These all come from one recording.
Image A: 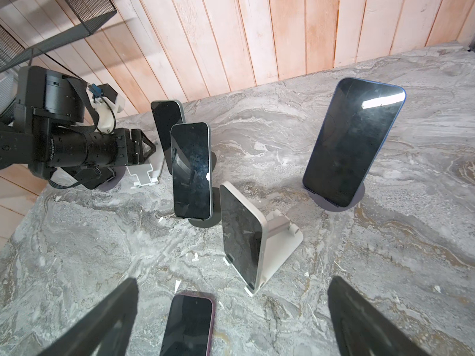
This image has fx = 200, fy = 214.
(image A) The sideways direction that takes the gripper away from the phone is left.
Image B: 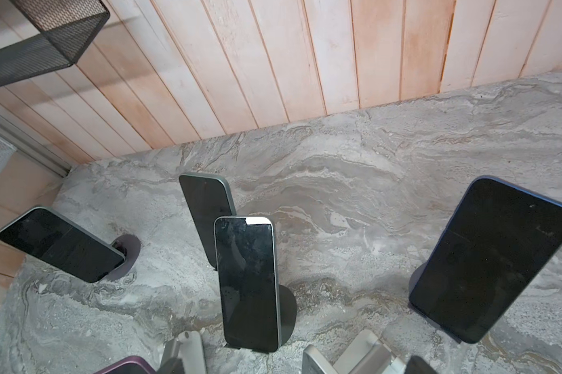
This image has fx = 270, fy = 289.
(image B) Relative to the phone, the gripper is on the left.
